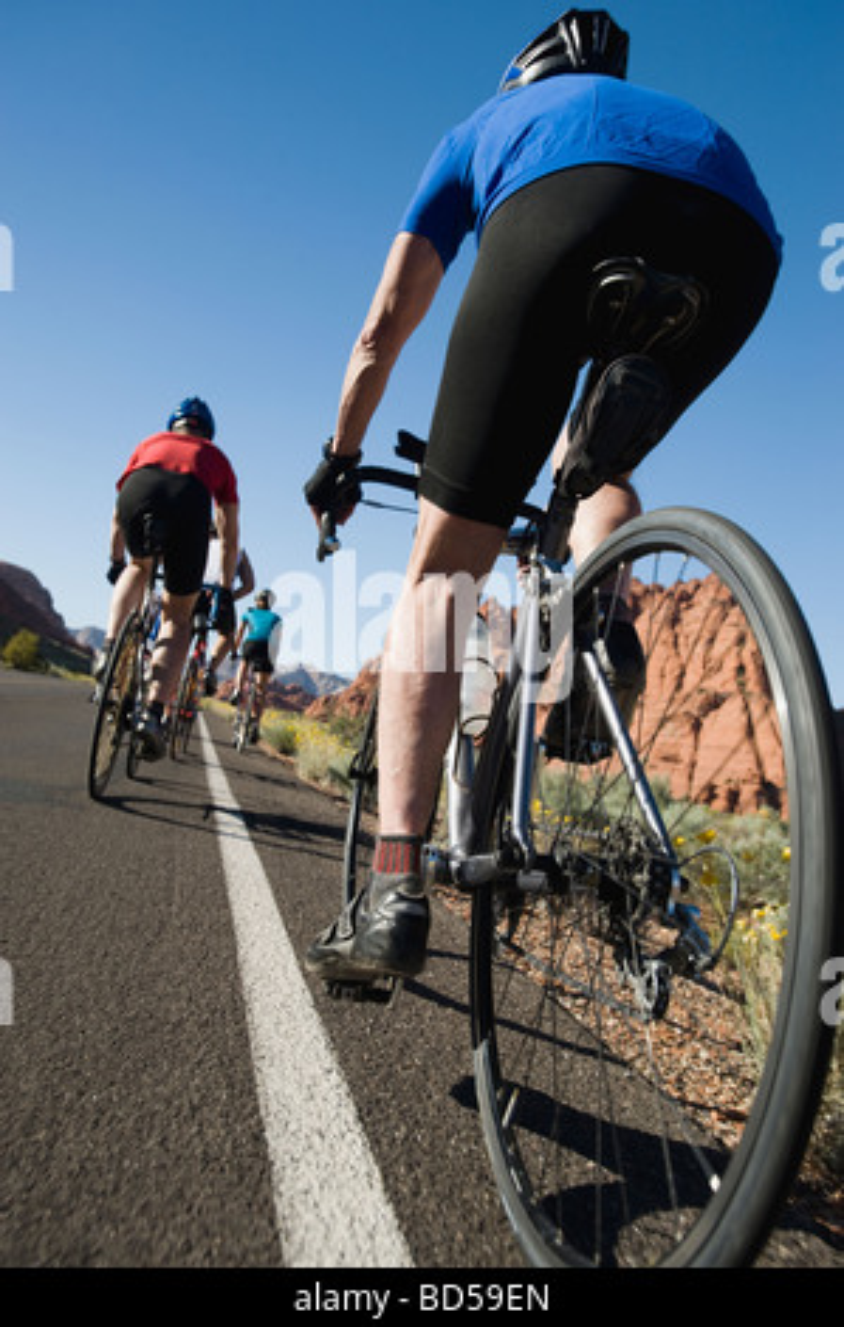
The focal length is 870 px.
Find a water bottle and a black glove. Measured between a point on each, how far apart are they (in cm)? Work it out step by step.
Water bottle: at (478, 681), depth: about 131.0 cm
Black glove: at (334, 484), depth: about 133.2 cm
Offset across the image: about 37.4 cm
Depth offset = 133.2 - 131.0 = 2.2 cm
Straight-line distance = sqrt(offset across the image^2 + depth offset^2) = sqrt(37.4^2 + 2.2^2) = 37.5 cm
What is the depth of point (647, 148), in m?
0.914
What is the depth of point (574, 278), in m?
0.916
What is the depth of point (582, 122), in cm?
92.8
